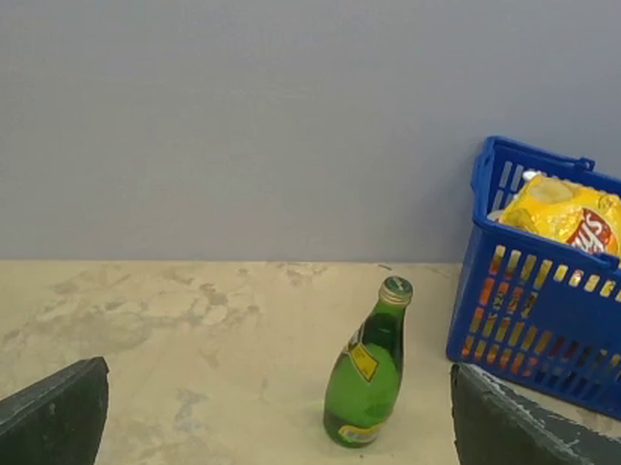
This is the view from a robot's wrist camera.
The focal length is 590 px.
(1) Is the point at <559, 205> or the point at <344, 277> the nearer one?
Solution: point at <559, 205>
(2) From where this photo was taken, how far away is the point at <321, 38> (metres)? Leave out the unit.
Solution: 0.697
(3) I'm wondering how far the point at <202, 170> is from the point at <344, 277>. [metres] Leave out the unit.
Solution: 0.246
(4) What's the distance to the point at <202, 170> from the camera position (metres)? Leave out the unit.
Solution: 0.741
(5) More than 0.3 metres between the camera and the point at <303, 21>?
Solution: yes
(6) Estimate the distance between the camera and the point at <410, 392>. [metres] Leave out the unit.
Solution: 0.657
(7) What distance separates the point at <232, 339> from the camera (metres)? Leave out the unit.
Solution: 0.675
